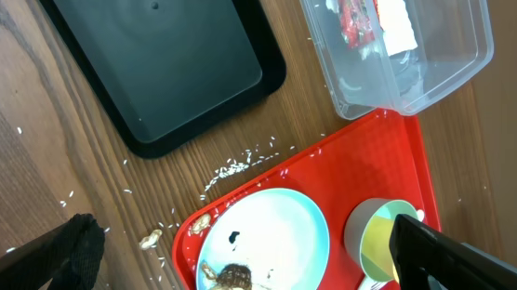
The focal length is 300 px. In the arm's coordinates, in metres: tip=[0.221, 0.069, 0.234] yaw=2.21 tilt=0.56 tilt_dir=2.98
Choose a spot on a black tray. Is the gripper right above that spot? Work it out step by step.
Black tray: pixel (152, 135)
Going straight down, the gripper lands at: (149, 138)
Error right in the picture ≈ 0.002 m
Error up in the picture ≈ 0.003 m
Picture right, in the arm's axes = (cos(yaw), sin(yaw)) = (cos(2.21), sin(2.21)) = (-0.597, 0.803)
Picture up, in the arm's axes = (-sin(yaw), cos(yaw)) = (-0.803, -0.597)
Move = error right × picture right + error up × picture up = 0.002 × (-0.597, 0.803) + 0.003 × (-0.803, -0.597) = (-0.004, 0.000) m
Goal = tip + move = (0.221, 0.069) + (-0.004, 0.000) = (0.217, 0.069) m
Distance to move = √((-0.004)² + 0.000²) = 0.004 m
Lined up (within 0.02 m)? 0.004 < 0.02, so yes
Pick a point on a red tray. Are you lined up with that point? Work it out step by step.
Red tray: pixel (364, 164)
Going straight down, the gripper lands at: (149, 138)
Error right in the picture ≈ 0.307 m
Error up in the picture ≈ -0.051 m
Picture right, in the arm's axes = (cos(yaw), sin(yaw)) = (cos(2.21), sin(2.21)) = (-0.597, 0.803)
Picture up, in the arm's axes = (-sin(yaw), cos(yaw)) = (-0.803, -0.597)
Move = error right × picture right + error up × picture up = 0.307 × (-0.597, 0.803) + (-0.051) × (-0.803, -0.597) = (-0.142, 0.277) m
Goal = tip + move = (0.221, 0.069) + (-0.142, 0.277) = (0.079, 0.346) m
Distance to move = √((-0.142)² + 0.277²) = 0.311 m
Lined up (within 0.02 m)? 0.311 ≥ 0.02, so no
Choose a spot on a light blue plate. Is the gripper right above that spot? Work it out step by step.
Light blue plate: pixel (280, 246)
Going straight down, the gripper lands at: (149, 138)
Error right in the picture ≈ 0.159 m
Error up in the picture ≈ -0.148 m
Picture right, in the arm's axes = (cos(yaw), sin(yaw)) = (cos(2.21), sin(2.21)) = (-0.597, 0.803)
Picture up, in the arm's axes = (-sin(yaw), cos(yaw)) = (-0.803, -0.597)
Move = error right × picture right + error up × picture up = 0.159 × (-0.597, 0.803) + (-0.148) × (-0.803, -0.597) = (0.024, 0.216) m
Goal = tip + move = (0.221, 0.069) + (0.024, 0.216) = (0.245, 0.285) m
Distance to move = √(0.024² + 0.216²) = 0.217 m
Lined up (within 0.02 m)? 0.217 ≥ 0.02, so no
